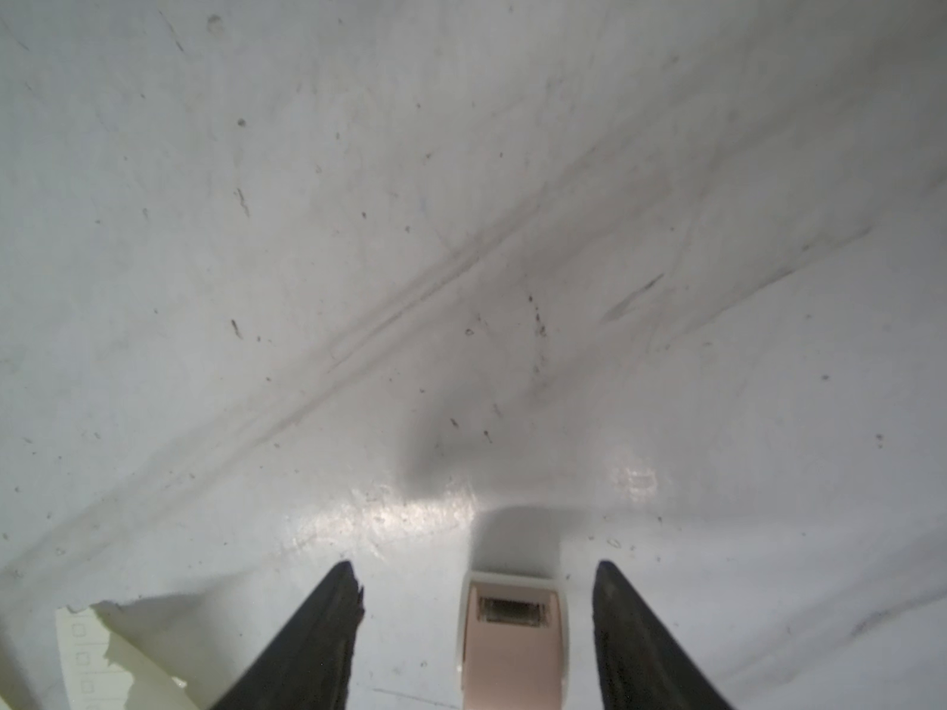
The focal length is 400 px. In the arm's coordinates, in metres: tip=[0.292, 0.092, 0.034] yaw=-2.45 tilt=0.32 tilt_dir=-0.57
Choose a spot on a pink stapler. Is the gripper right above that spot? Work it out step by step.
Pink stapler: pixel (511, 641)
Where the gripper would land: (484, 529)
Error right in the picture ≈ 0.008 m
Error up in the picture ≈ -0.015 m
Picture right, in the arm's axes = (cos(yaw), sin(yaw)) = (cos(-2.45), sin(-2.45)) = (-0.770, -0.638)
Picture up, in the arm's axes = (-sin(yaw), cos(yaw)) = (0.638, -0.770)
Move = error right × picture right + error up × picture up = 0.008 × (-0.770, -0.638) + (-0.015) × (0.638, -0.770) = (-0.016, 0.006) m
New position = tip + move = (0.292, 0.092) + (-0.016, 0.006) = (0.276, 0.098) m
Distance to move = √((-0.016)² + 0.006²) = 0.017 m
Lined up (within 0.02 m)? 0.017 < 0.02, so yes
